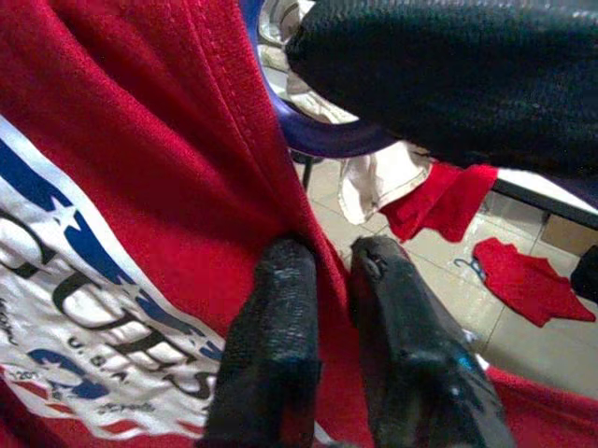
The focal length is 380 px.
### How far from the camera would you say the spot at (253,147) is?
8 centimeters.

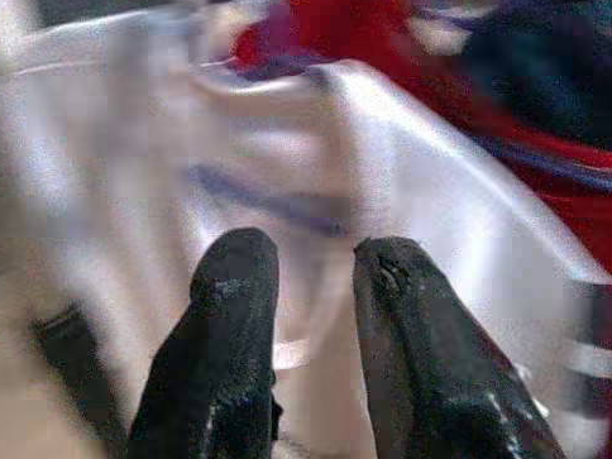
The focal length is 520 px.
### How far from the camera would you say the spot at (556,269) is?
19 centimeters.

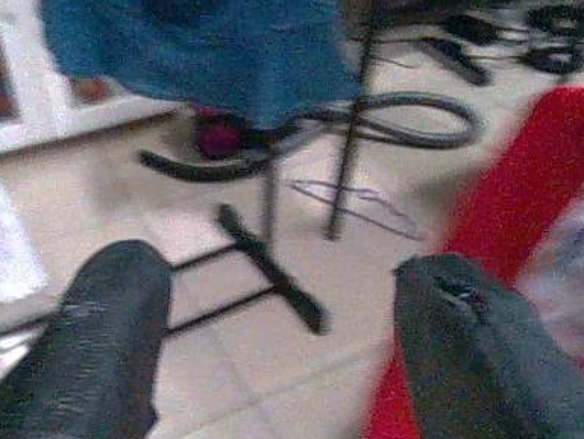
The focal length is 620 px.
### How far from the camera would you say the spot at (204,324) is?
100 centimeters.

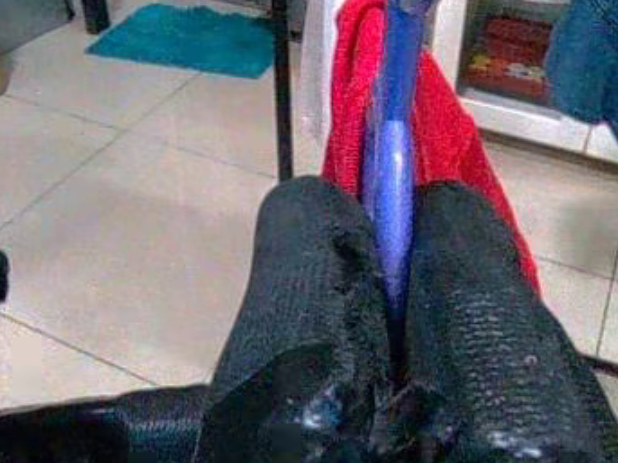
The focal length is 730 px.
### How far from the camera would you say the spot at (384,163) is?
8 centimeters.

